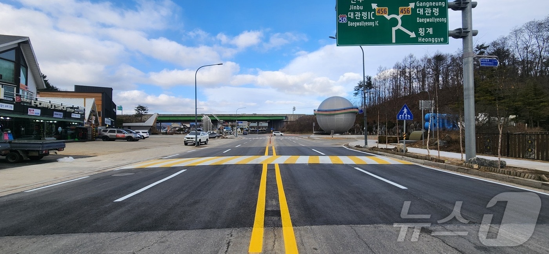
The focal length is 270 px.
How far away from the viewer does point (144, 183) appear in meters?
7.95

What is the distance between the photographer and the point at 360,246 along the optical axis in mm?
3543

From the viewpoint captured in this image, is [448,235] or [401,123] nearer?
[448,235]

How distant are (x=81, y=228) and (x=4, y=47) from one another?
29.4 m

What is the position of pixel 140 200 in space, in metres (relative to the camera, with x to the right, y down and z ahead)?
(-2.97, 1.63, 5.98)

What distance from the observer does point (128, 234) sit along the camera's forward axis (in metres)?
4.07

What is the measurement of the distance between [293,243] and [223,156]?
42.8 feet

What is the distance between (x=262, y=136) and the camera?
79938mm

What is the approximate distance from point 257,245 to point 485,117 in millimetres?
23121

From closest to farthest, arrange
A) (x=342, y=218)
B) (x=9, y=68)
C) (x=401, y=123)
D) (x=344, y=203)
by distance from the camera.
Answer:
(x=342, y=218)
(x=344, y=203)
(x=9, y=68)
(x=401, y=123)

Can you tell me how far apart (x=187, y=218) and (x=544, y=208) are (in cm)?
685

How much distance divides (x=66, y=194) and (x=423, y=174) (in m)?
10.7

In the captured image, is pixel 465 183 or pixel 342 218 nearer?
pixel 342 218

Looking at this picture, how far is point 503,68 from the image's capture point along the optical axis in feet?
103

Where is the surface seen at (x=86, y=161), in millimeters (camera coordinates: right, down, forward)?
(-10217, 1858, 14758)

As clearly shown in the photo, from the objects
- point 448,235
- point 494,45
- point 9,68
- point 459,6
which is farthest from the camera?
point 494,45

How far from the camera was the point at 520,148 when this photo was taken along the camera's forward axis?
13.9m

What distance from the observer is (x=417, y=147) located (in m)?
22.1

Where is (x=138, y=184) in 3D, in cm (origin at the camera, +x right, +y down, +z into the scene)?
(-394, 167, 787)

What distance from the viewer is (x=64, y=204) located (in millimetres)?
5809

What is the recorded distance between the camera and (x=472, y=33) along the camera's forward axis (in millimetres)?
11016

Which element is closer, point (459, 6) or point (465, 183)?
point (465, 183)

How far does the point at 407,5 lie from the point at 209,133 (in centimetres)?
5294
